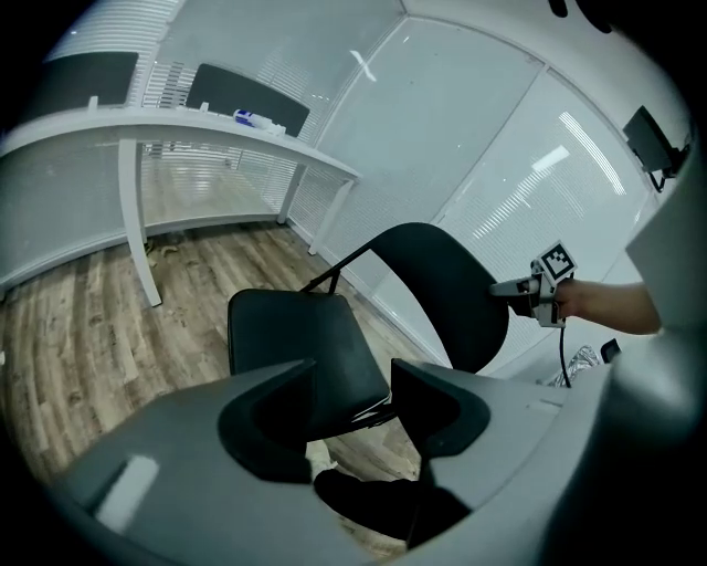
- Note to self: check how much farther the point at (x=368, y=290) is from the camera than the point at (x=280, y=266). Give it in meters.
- Approximately 0.235 m.
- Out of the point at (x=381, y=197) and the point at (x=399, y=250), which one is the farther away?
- The point at (x=381, y=197).
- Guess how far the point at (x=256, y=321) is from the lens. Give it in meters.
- Approximately 0.375 m.
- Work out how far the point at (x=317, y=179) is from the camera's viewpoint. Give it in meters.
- Approximately 1.297 m.
